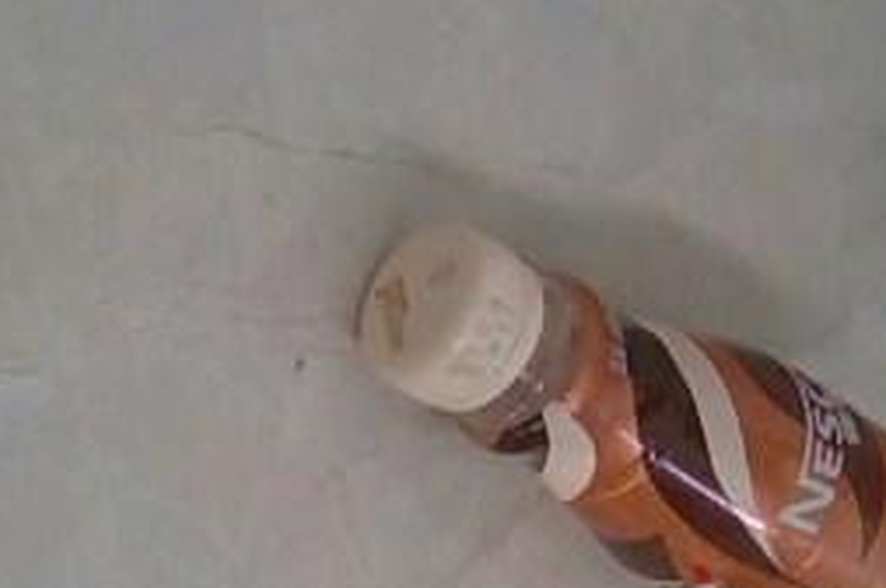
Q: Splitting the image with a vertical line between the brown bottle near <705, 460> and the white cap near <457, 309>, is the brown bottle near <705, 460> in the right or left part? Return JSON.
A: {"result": "right"}
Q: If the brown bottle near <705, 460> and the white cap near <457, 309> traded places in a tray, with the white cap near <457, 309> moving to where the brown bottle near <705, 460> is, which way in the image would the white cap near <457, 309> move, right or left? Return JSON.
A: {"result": "right"}
